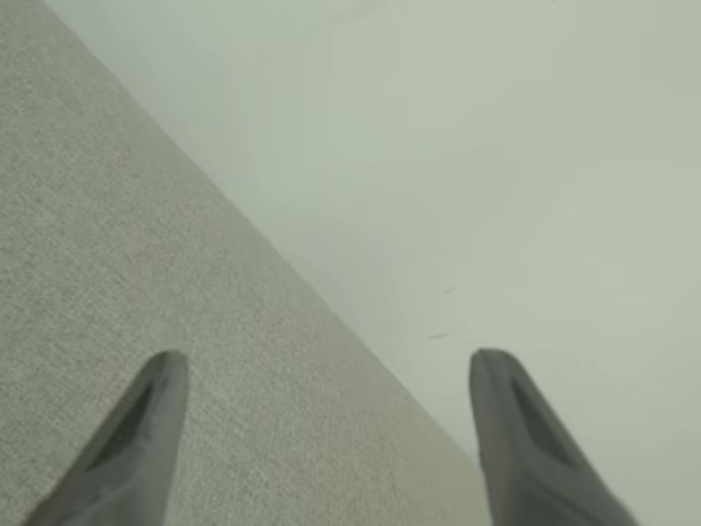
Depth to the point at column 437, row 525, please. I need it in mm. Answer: 397 mm.
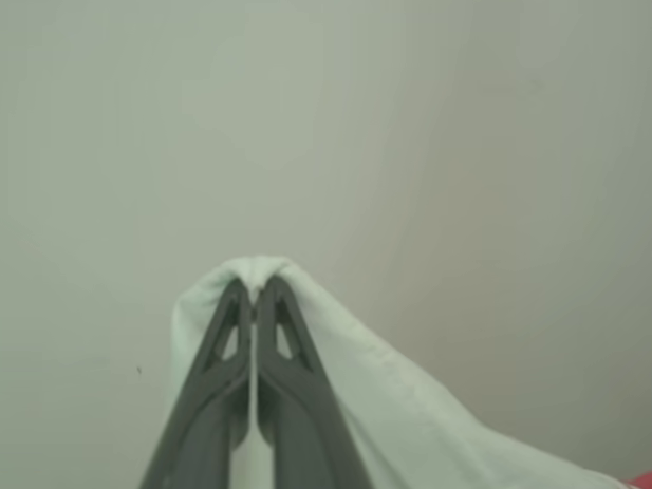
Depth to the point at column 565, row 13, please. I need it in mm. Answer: 585 mm.
